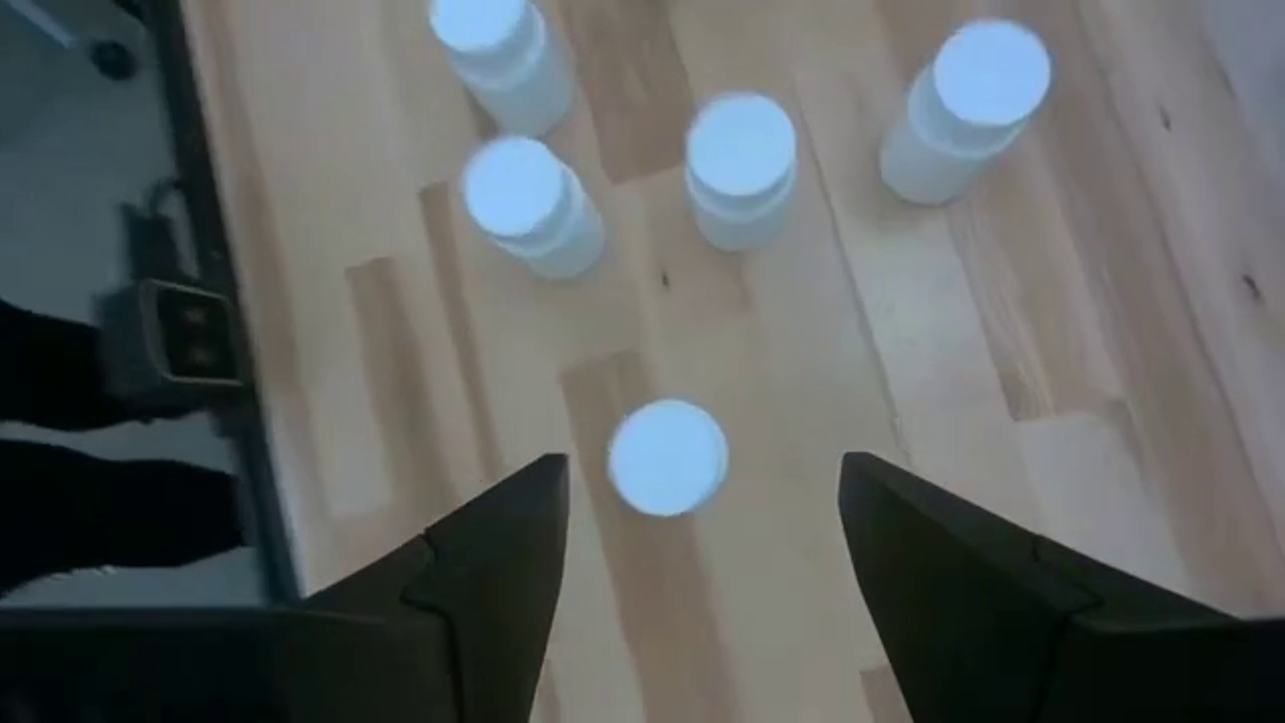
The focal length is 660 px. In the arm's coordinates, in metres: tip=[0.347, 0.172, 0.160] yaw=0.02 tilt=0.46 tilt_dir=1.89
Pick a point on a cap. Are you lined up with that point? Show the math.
Cap: pixel (667, 462)
Spot straight below the gripper: (724, 449)
Gap right in the picture ≈ -0.018 m
Gap up in the picture ≈ -0.005 m
Picture right, in the arm's axes = (cos(yaw), sin(yaw)) = (cos(0.02), sin(0.02)) = (1.000, 0.020)
Picture up, in the arm's axes = (-sin(yaw), cos(yaw)) = (-0.020, 1.000)
Move = gap right * picture right + gap up * picture up = -0.018 * (1.000, 0.020) + (-0.005) * (-0.020, 1.000) = (-0.018, -0.005) m
Target = tip + move = (0.347, 0.172) + (-0.018, -0.005) = (0.329, 0.167) m
Distance to move = sqrt((-0.018)^2 + (-0.005)^2) = 0.019 m
Lined up (within 0.02 m)? 0.019 < 0.02, so yes
